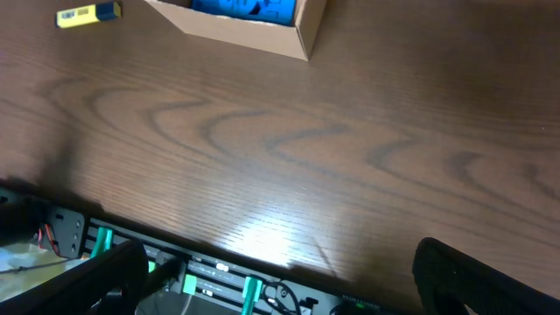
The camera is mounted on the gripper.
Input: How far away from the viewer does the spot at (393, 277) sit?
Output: From the viewpoint of this photo, the spot at (393, 277) is 35.0 cm away.
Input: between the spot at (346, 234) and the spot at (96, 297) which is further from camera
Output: Of the spot at (346, 234) and the spot at (96, 297), the one sitting further away is the spot at (346, 234).
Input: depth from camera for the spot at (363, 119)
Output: From where the picture was taken, the spot at (363, 119) is about 36.2 cm away.
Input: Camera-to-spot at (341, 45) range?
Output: In this image, the depth of the spot at (341, 45) is roughly 37.0 cm.
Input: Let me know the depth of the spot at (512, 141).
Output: From where the picture was taken, the spot at (512, 141) is about 32.7 cm away.
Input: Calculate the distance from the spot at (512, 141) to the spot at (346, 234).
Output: The distance from the spot at (512, 141) to the spot at (346, 234) is 22.2 cm.
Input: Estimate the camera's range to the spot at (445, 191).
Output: The z-distance from the camera to the spot at (445, 191) is 34.0 cm.
